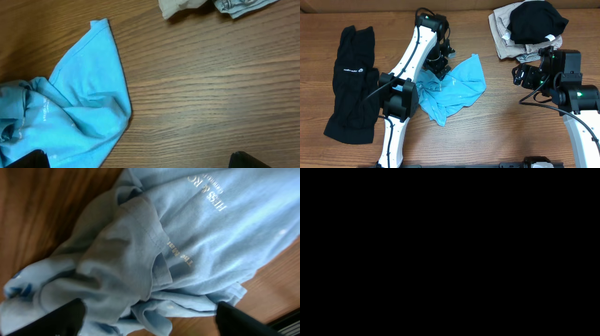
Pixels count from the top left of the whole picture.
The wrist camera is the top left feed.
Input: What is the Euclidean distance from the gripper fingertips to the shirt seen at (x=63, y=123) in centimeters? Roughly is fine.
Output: 27 centimeters
